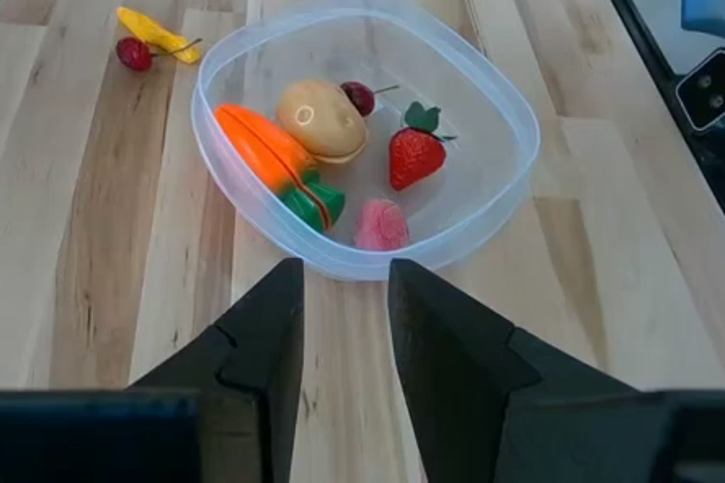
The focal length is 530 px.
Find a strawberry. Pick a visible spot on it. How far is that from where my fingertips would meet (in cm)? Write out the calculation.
Where the fingertips would meet: at (357, 287), depth ≈ 11.0 cm
Strawberry: at (418, 150), depth ≈ 29.0 cm
Forward = object depth - fingertip depth = 29.0 - 11.0 = 18.0 cm
Right of the fingertips ≈ 5.1 cm
Down from the fingertips ≈ -4.3 cm
Total distance = √(forward² + right² + down²) = √(18.0² + 5.1² + (-4.3)²) = 19.2 cm
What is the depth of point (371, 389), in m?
0.254
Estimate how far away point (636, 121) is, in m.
0.378
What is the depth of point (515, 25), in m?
0.422
